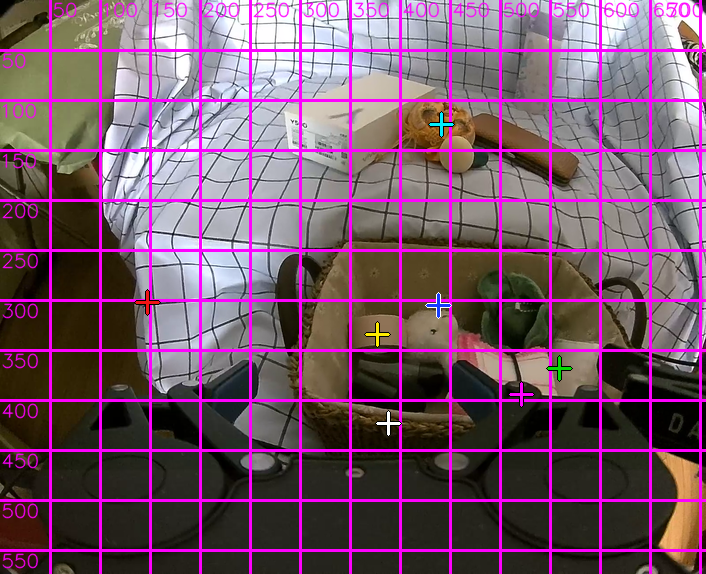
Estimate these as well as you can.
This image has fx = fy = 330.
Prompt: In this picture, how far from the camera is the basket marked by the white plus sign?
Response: 5.6 inches.

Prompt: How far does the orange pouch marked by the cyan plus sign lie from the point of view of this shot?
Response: 12.3 inches.

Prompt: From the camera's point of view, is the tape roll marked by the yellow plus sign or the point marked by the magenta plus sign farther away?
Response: The tape roll marked by the yellow plus sign.

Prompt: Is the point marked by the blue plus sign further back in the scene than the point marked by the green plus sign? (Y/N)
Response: Y.

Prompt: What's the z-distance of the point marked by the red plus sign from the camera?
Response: 11.2 inches.

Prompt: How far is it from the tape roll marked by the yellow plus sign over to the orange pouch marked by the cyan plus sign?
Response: 9.1 inches.

